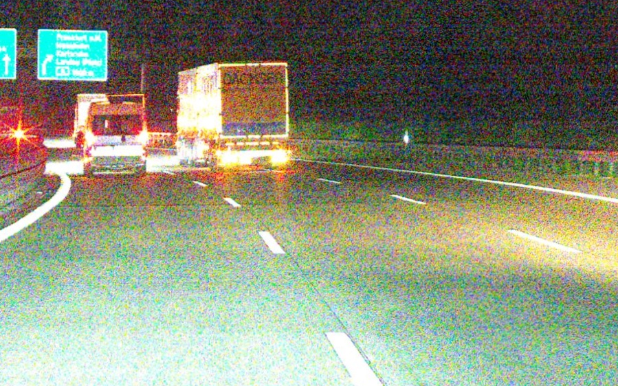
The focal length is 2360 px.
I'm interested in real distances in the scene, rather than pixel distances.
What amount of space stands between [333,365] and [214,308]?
4969mm

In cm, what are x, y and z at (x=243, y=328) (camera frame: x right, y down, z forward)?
(-51, 105, 1837)

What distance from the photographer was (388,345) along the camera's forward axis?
17.3 meters

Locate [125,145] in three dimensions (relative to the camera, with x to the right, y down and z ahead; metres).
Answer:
(-5.99, -1.55, 76.77)

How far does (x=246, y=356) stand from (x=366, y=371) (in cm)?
123

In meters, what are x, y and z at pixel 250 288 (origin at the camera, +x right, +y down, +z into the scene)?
(-0.58, 0.93, 23.26)

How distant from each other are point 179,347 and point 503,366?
2.43 meters

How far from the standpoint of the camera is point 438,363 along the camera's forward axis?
1595cm

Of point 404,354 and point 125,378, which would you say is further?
point 404,354

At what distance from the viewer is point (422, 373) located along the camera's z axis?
15.2 m

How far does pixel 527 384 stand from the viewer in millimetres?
14730

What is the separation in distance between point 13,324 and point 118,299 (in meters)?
2.80

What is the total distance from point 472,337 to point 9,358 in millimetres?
3789

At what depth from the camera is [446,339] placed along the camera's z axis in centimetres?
1776

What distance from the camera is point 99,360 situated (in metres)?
15.9

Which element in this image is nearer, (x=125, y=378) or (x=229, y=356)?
(x=125, y=378)

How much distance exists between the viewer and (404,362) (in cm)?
1594

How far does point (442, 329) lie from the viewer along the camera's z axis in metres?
18.5

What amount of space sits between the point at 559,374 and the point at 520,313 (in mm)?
5009

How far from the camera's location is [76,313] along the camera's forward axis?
19.9 m
